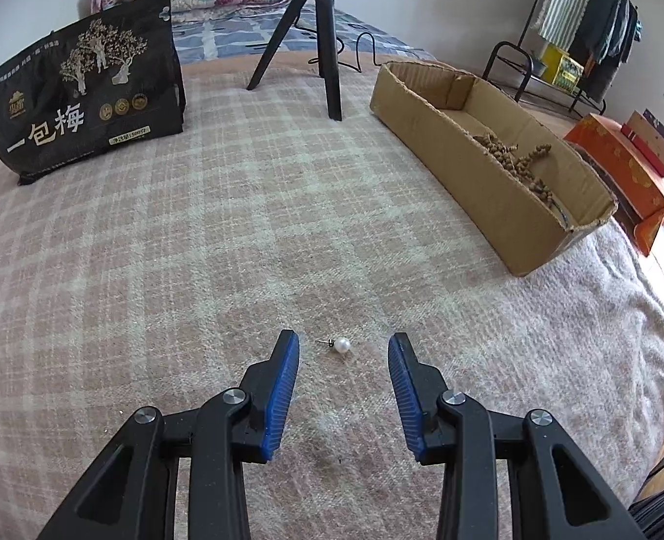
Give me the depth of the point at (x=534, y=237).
around 6.9 inches
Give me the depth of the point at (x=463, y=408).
around 2.7 inches
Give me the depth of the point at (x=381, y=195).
around 9.1 inches
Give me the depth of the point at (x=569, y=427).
around 5.5 inches
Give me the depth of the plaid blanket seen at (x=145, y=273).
around 6.6 inches
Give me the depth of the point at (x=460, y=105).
around 13.8 inches
